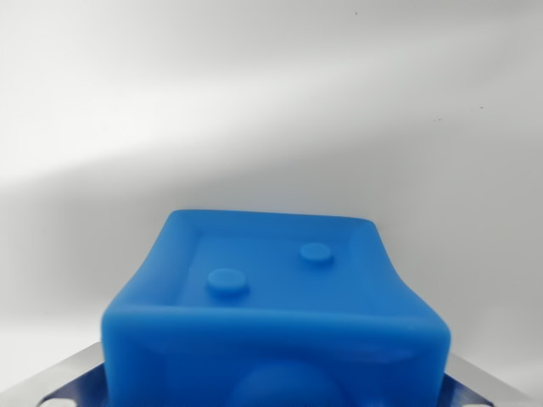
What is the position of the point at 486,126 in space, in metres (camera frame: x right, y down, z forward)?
(0.052, -0.020, 0.109)

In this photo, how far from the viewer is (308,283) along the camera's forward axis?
83 millimetres

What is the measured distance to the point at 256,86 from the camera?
0.348 feet

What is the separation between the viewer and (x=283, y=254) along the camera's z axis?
93mm

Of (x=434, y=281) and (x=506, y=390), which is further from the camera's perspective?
(x=434, y=281)

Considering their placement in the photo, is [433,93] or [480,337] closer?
[433,93]

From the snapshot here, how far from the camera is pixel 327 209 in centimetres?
11.5

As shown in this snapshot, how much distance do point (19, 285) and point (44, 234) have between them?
0.018m

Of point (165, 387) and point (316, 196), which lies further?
point (316, 196)

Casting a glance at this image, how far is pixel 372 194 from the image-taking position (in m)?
0.114

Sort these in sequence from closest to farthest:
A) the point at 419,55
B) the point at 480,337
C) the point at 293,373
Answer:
the point at 293,373 → the point at 419,55 → the point at 480,337

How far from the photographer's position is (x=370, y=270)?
89mm

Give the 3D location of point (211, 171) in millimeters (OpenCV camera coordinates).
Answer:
(-17, -9, 112)

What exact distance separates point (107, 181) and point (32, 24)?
0.132ft

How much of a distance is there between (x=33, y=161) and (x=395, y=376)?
10.0cm

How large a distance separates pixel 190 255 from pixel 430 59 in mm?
73

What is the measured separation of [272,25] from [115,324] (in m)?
0.074

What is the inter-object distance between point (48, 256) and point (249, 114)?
2.68 inches

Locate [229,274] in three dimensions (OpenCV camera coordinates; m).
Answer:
(-0.009, 0.013, 0.080)

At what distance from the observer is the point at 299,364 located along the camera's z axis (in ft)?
0.234

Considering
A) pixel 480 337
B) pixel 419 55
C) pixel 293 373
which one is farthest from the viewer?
pixel 480 337

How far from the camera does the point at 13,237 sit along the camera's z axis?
11.8 cm

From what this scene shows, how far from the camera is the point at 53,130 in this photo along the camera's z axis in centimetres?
10.9
